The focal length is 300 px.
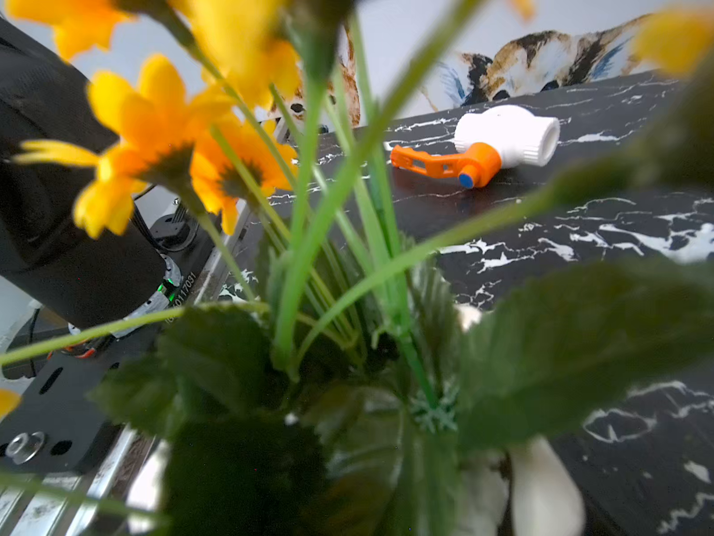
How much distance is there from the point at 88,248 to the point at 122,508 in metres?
0.150

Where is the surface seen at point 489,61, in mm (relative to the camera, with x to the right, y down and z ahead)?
(166, -240, 369)

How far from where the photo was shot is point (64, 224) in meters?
0.148

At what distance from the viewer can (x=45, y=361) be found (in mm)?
199

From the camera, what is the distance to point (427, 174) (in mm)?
253

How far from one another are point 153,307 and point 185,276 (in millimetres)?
31

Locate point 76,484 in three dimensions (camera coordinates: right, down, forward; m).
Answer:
(-0.131, 0.094, 0.144)

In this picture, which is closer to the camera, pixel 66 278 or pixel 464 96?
pixel 66 278

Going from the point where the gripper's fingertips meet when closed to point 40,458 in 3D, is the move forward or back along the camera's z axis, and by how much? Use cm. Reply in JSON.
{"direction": "forward", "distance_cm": 5.4}

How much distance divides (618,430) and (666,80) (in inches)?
13.30

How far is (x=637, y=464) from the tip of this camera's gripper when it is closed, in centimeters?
9.7

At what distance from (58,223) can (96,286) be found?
0.043 metres

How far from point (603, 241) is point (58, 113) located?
28.0 centimetres

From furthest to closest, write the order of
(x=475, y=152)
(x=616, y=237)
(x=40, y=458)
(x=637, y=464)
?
(x=475, y=152) → (x=616, y=237) → (x=40, y=458) → (x=637, y=464)

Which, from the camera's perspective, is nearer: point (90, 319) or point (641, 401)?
point (641, 401)

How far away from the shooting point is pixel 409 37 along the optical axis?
0.359m

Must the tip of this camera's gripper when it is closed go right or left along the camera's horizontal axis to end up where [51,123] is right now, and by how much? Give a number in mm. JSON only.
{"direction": "left", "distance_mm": 133}

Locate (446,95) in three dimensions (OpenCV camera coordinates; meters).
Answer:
(0.120, -0.216, 0.399)

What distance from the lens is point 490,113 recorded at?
0.224 m

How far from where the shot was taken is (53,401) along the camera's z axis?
0.171m

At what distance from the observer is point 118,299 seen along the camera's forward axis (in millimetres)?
187

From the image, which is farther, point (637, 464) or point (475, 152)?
point (475, 152)

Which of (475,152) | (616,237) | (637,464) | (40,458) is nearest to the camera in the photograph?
(637,464)

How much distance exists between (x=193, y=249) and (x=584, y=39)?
1.573ft

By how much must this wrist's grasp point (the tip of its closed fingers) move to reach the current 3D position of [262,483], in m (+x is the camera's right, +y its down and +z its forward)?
(-0.023, -0.012, -0.035)

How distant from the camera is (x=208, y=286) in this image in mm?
224

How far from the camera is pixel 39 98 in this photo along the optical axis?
0.426 feet
